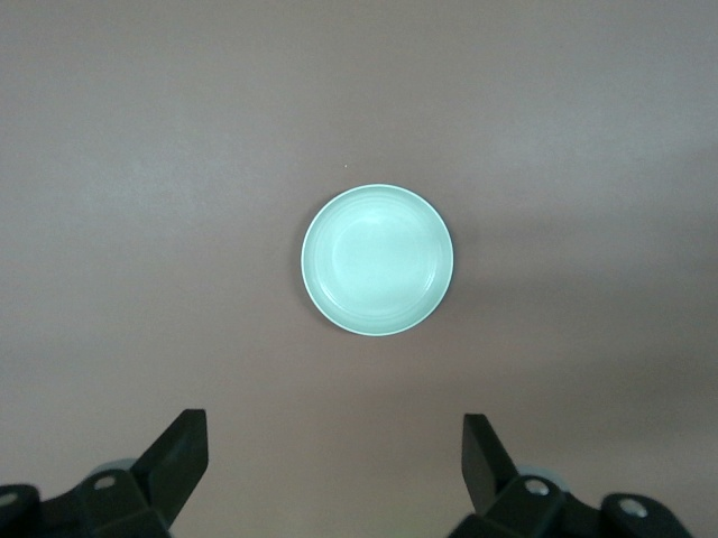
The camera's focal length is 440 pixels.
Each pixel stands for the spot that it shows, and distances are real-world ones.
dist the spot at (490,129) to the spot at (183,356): 47.7 cm.
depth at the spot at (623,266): 54.1 cm.
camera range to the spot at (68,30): 49.6 cm.
